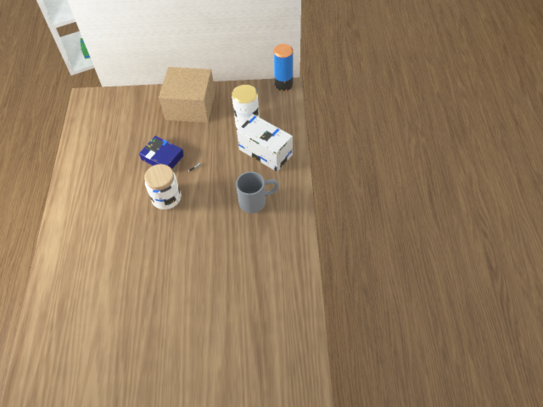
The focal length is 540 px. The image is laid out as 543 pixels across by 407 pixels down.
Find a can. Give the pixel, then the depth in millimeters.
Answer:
(282, 67), 1472 millimeters

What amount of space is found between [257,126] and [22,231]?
120.2 cm

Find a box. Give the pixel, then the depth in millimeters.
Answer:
(265,142), 1350 millimeters

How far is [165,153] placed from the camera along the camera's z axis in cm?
140.6

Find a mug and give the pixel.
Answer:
(252, 186)

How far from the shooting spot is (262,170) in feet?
4.60

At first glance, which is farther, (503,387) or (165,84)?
(503,387)

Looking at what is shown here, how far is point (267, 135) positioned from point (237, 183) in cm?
15.9

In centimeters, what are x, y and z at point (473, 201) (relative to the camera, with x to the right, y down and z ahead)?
(78.0, -0.8, 209.9)

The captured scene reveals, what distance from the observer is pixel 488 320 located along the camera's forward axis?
1838 millimetres

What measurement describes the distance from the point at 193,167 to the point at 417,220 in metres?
1.01

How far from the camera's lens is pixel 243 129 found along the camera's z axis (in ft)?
4.52

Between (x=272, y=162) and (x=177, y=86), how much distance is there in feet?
1.11

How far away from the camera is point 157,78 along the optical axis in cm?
188.5

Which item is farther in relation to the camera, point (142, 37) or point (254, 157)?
point (142, 37)

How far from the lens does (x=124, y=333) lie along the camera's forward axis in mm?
1174

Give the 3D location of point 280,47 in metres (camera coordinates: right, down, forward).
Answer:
(0.024, -0.419, 1.457)

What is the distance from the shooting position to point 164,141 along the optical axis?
1428 mm

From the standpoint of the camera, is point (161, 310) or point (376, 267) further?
point (376, 267)

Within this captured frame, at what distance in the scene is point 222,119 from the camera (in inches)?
59.10

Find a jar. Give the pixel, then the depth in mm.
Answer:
[162,186], 1266 mm
